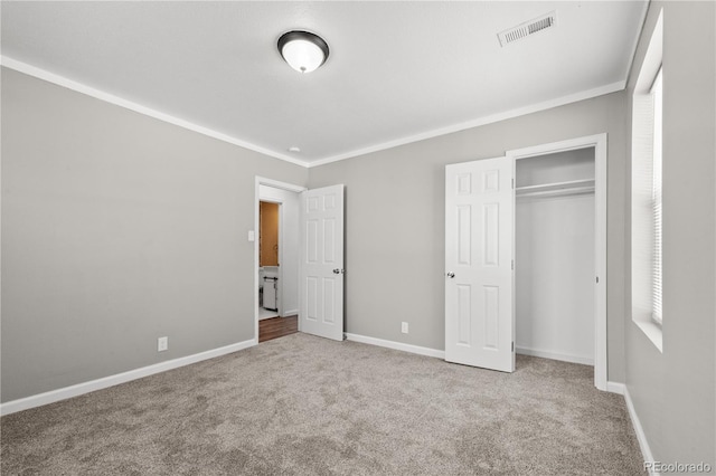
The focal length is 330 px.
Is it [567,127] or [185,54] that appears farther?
[567,127]

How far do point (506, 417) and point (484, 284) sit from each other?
1.28 m

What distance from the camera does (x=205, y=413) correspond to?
7.72ft

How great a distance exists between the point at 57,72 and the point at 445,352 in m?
4.24

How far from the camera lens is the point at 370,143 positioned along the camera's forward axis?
4164 millimetres

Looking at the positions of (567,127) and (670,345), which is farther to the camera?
(567,127)

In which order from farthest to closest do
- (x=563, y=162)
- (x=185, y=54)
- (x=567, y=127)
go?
(x=563, y=162) → (x=567, y=127) → (x=185, y=54)

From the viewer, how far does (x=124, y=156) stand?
9.81ft

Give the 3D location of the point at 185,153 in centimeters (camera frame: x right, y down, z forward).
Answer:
(-184, -90, 346)

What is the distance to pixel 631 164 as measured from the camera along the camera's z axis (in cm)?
232

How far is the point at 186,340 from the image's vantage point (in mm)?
3406

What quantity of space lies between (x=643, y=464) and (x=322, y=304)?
3439 mm

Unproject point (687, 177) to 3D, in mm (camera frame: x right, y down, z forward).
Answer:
(1219, -226, 1206)

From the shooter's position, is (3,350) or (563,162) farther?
(563,162)

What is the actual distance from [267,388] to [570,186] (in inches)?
137

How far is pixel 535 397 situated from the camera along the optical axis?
2.61 m

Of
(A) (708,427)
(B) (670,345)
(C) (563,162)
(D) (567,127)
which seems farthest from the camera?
(C) (563,162)

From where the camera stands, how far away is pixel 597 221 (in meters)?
2.76

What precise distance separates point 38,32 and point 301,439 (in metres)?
3.09

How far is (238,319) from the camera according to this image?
3943 millimetres

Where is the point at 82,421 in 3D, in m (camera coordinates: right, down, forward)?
(-1.90, 1.27, 2.25)

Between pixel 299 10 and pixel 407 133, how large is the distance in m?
2.15

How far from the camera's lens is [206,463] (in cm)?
181
